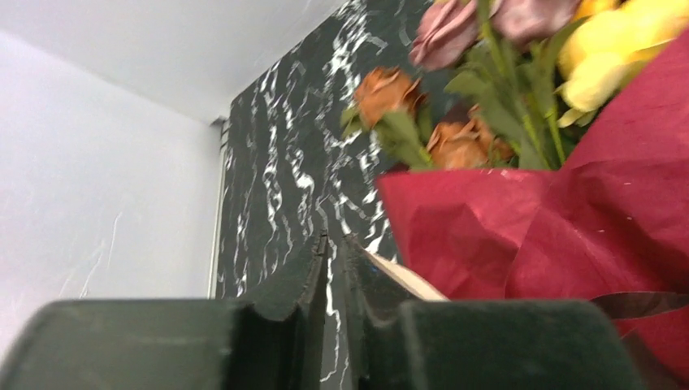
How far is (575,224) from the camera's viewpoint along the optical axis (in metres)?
0.161

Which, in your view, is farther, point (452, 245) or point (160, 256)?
point (160, 256)

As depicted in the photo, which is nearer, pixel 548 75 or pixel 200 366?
pixel 200 366

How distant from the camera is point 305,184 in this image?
1.315 feet

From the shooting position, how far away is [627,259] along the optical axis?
0.147 m

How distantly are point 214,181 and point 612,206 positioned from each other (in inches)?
23.88

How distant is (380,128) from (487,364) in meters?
0.249

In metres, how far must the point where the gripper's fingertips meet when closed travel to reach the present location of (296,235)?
0.242

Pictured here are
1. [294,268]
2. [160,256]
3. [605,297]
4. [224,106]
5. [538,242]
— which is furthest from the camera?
[224,106]

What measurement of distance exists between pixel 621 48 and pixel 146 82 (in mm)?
613

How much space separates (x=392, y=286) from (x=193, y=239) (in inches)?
21.84

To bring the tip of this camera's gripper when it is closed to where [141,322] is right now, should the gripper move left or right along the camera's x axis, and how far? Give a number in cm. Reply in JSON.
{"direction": "left", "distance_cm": 1.6}

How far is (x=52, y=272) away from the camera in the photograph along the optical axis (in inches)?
16.77

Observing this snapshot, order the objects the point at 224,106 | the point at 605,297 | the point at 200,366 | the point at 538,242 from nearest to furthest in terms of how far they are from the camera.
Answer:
the point at 200,366, the point at 605,297, the point at 538,242, the point at 224,106

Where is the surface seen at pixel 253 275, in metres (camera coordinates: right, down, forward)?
(-0.102, 0.092, 0.420)

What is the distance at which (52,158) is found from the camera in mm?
465

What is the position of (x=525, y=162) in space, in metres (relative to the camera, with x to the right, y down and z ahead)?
(0.111, -0.021, 0.206)

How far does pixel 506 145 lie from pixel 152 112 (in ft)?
1.896

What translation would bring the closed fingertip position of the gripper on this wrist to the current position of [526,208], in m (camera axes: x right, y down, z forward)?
(0.099, -0.013, 0.030)

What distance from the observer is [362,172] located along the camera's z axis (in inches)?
13.61

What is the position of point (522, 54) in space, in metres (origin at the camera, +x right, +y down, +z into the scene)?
(0.109, -0.085, 0.205)

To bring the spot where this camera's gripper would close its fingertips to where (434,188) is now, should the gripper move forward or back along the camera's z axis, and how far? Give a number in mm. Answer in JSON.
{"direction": "forward", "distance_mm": 59}

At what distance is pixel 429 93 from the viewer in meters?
0.314

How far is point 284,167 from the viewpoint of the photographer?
43.9 cm

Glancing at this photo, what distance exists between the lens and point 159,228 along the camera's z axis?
1.780 feet

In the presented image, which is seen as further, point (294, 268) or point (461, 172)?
point (461, 172)

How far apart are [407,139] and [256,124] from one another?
0.330 meters
